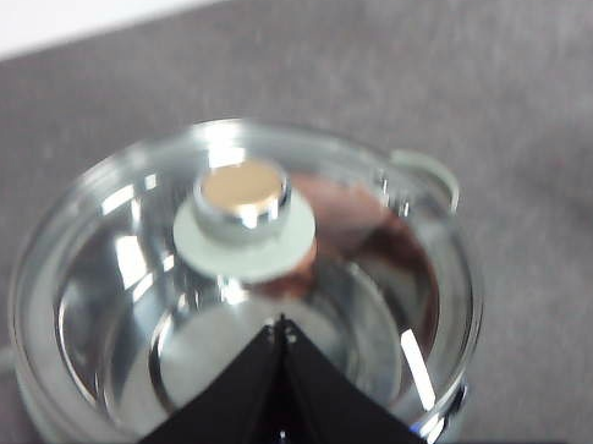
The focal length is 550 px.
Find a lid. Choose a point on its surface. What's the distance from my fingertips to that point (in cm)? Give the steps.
Where the fingertips would meet: pixel (280, 339), depth ~ 13.3 cm
Lid: pixel (210, 231), depth ~ 26.2 cm
Forward = object depth - fingertip depth = 26.2 - 13.3 = 12.9 cm
Right of the fingertips ~ -3.3 cm
Down from the fingertips ~ -2.5 cm
Straight-line distance = sqrt(forward**2 + right**2 + down**2) = sqrt(12.9**2 + (-3.3)**2 + (-2.5)**2) = 13.5 cm
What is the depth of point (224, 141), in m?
0.38
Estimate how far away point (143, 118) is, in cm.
61.6
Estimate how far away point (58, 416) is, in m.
0.24
